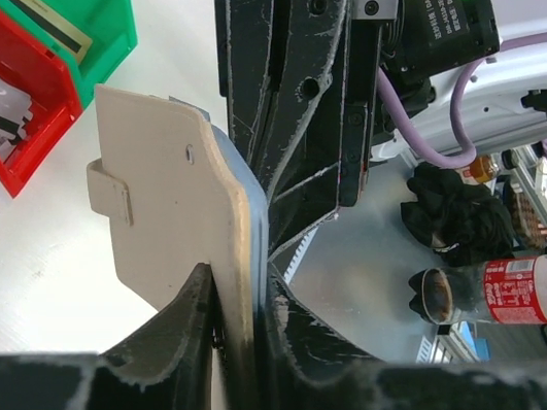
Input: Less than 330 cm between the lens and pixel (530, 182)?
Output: yes
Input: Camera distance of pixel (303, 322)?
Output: 9.2 cm
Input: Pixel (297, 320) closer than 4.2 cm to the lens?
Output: no
